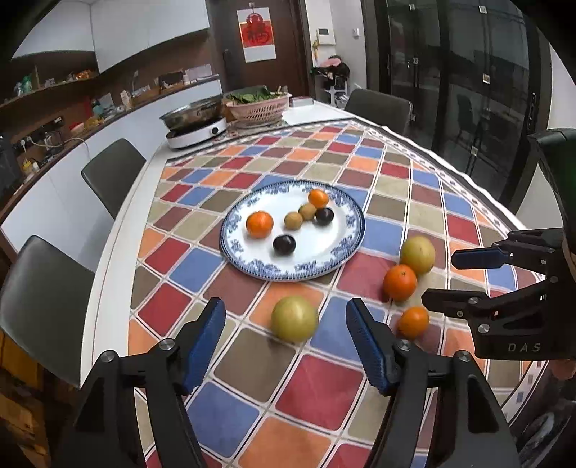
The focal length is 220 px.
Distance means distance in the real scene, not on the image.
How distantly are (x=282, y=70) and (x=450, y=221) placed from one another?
2394 mm

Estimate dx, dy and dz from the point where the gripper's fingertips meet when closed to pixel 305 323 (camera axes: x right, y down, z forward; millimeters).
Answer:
(19, 39, 68)

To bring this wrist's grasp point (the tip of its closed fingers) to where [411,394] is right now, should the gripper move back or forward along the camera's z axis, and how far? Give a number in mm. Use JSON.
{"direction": "back", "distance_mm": 82}

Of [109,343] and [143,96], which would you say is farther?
[143,96]

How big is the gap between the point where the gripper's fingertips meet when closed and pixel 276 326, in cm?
8.4

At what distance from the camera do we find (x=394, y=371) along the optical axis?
63mm

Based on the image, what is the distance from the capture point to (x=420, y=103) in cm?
120.4

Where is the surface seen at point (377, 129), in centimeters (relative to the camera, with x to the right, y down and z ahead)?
(31.6, -40.1, 64.5)

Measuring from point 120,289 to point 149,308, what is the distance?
90 millimetres

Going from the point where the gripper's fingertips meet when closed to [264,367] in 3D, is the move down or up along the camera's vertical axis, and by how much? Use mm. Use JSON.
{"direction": "down", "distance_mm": 90}

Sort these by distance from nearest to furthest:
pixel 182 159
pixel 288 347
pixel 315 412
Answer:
pixel 315 412
pixel 288 347
pixel 182 159

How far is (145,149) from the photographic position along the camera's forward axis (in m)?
1.530

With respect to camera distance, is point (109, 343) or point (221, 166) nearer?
point (109, 343)

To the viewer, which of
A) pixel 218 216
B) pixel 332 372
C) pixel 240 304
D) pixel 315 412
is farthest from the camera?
pixel 218 216

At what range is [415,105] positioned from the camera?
1278mm

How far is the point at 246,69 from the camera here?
172.3 cm

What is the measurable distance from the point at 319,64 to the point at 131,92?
188.4cm

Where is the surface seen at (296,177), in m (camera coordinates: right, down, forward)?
(0.023, -0.140, 0.445)

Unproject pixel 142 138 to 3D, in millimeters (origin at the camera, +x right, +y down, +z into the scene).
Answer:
(-1233, -918, 1455)

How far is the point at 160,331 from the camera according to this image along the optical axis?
0.238m

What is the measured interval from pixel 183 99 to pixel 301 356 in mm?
1998

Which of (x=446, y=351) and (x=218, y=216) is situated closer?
(x=446, y=351)

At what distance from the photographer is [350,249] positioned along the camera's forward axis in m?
0.279

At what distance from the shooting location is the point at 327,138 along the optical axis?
0.592 meters

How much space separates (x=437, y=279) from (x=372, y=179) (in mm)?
249

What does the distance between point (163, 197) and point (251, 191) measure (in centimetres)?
23.0

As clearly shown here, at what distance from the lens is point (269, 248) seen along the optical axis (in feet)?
1.017
